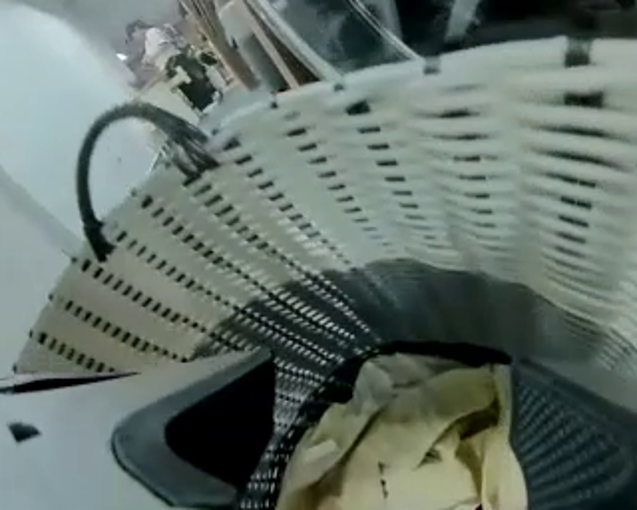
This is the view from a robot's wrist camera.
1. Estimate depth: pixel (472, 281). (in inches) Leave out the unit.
6.7
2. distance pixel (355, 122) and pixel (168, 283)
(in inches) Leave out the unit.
8.2
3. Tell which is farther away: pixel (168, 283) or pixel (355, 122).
pixel (168, 283)
